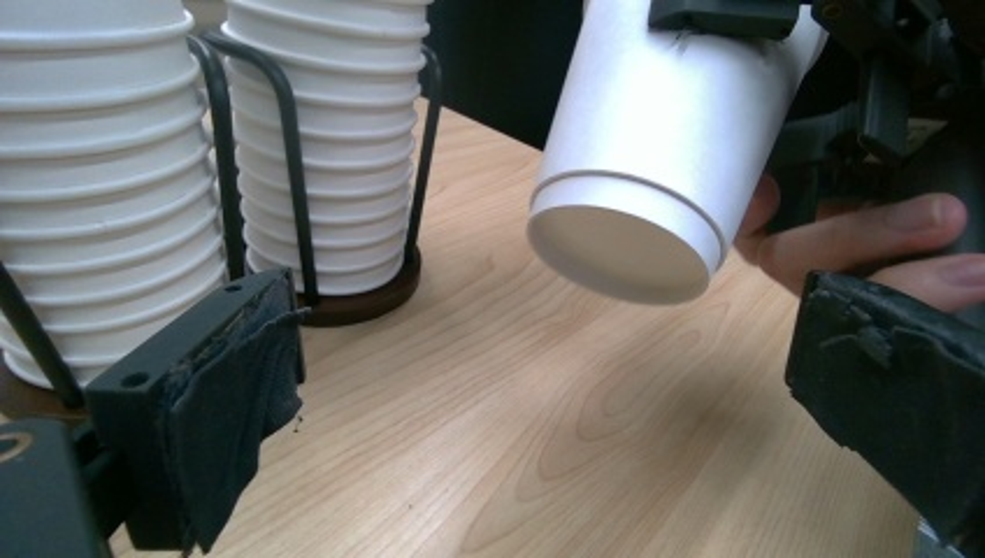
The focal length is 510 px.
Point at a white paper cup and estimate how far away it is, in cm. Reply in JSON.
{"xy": [665, 129], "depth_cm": 13.9}
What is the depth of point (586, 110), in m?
0.150
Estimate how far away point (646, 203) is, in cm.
13.6
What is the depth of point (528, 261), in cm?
34.6
